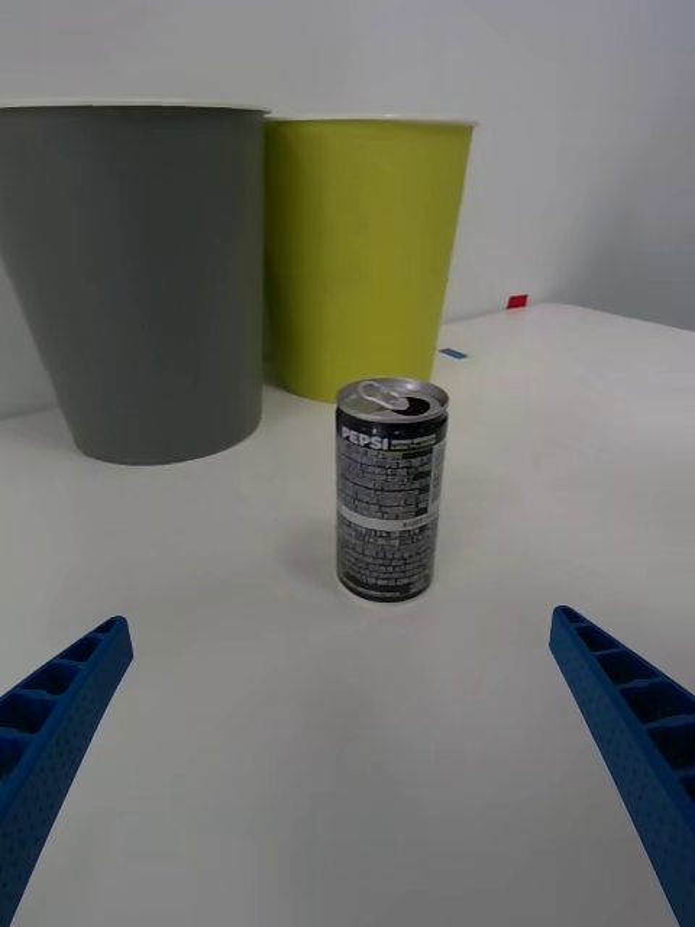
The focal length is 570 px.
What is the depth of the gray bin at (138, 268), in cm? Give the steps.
Actual span ≈ 23.0 cm
Opposite edges: (131, 105), (131, 462)
Span in pixels = 462 - 105 = 357 px
Distance = focal length * actual span / span in pixels = 570 * 23.0 / 357 = 36.7 cm
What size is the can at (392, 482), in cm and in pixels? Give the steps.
Actual span ≈ 11.1 cm
Opposite edges: (392, 378), (392, 601)
Span in pixels = 601 - 378 = 223 px
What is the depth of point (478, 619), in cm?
28.0
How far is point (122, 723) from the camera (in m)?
0.227
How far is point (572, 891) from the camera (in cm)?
17.4
